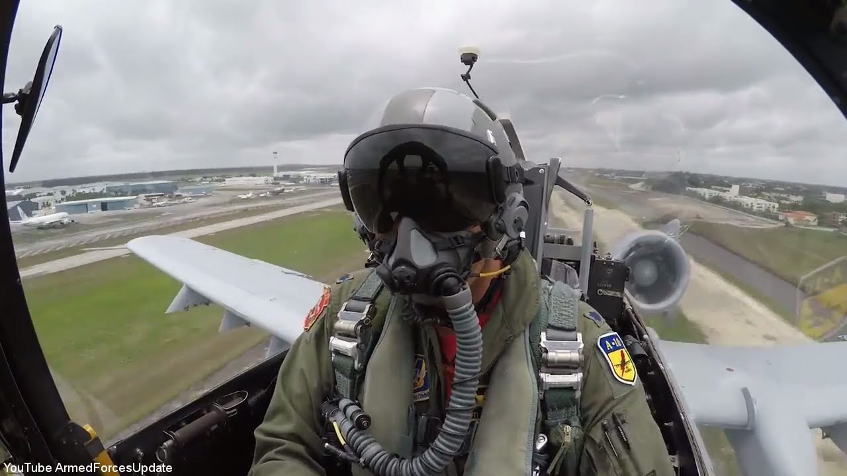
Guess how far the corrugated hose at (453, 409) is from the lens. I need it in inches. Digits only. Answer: 27.6
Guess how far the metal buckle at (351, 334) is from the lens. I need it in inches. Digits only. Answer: 31.6
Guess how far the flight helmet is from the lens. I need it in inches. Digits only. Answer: 26.9
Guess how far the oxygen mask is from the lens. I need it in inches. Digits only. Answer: 27.0
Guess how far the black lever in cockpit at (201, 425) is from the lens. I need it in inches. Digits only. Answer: 36.0
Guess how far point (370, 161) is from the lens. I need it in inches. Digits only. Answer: 27.8
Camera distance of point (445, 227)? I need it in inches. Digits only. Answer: 27.8
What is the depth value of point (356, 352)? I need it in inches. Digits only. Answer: 31.3
